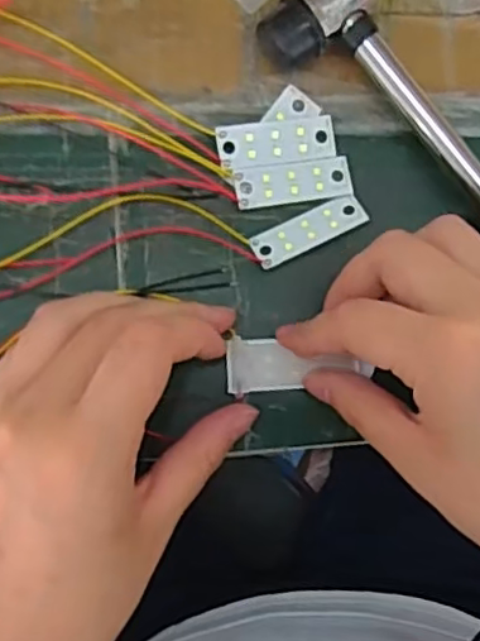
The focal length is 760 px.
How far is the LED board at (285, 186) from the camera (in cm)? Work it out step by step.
Opposite edges: (234, 191), (351, 175)
Physical size ≈ 4.6 cm
Size in pixels = sqrt((351 - 234)^2 + (191 - 175)^2) = 118 px
Depth = focal length * physical size / size in pixels = 760 * 4.6 / 118 = 29.6 cm
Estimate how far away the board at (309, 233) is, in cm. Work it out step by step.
Opposite edges: (255, 257), (362, 206)
Physical size ≈ 4.7 cm
Size in pixels = sqrt((362 - 255)^2 + (257 - 206)^2) = 119 px
Depth = focal length * physical size / size in pixels = 760 * 4.7 / 119 = 30.0 cm
